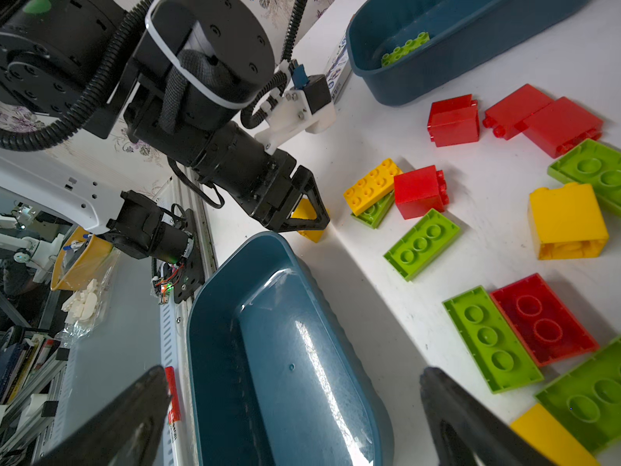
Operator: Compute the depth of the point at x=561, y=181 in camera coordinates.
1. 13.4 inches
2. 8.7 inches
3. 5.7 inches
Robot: 2.
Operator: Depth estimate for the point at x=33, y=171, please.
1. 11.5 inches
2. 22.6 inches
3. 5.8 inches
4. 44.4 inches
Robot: 1.
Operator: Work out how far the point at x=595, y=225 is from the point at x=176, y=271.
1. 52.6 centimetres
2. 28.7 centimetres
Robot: 1.
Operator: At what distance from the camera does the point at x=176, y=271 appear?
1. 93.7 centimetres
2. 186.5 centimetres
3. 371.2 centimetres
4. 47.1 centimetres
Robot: 4.
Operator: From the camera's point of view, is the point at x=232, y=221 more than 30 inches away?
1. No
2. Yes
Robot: 1.
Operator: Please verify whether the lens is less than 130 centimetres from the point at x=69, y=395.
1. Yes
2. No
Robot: 1.
